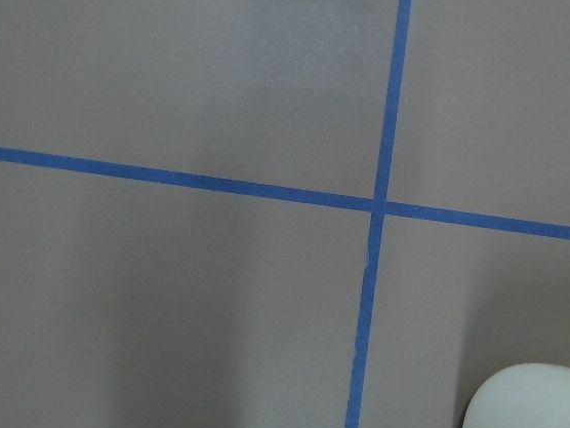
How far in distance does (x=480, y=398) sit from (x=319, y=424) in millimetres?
115

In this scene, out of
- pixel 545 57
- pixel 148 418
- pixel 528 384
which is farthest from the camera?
pixel 545 57

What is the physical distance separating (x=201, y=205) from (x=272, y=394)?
14.7 centimetres

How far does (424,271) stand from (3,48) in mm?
358

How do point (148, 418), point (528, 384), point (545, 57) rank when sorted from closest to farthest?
1. point (528, 384)
2. point (148, 418)
3. point (545, 57)

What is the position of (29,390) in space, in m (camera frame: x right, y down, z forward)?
(-0.182, 0.126, 0.344)

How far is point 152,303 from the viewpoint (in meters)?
0.35

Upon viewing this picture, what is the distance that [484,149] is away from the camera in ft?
1.18

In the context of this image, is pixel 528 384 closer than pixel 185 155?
Yes

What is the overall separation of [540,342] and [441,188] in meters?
0.14

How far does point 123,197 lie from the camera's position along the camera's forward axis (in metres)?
0.35

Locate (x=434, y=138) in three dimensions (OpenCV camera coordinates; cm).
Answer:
(11.5, -5.8, 36.1)

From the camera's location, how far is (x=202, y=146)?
357mm

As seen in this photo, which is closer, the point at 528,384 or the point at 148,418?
the point at 528,384

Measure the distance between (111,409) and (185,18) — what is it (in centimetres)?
29.3

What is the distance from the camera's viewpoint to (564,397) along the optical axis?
26.0 cm

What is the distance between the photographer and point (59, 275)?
350 millimetres

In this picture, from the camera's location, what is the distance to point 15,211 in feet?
1.16

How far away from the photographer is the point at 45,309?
348 mm

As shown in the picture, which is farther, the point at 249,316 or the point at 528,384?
the point at 249,316

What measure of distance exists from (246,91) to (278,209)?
9.3 centimetres

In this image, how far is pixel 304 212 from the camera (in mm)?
355

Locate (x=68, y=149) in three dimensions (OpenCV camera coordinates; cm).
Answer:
(-16.1, -4.8, 35.6)
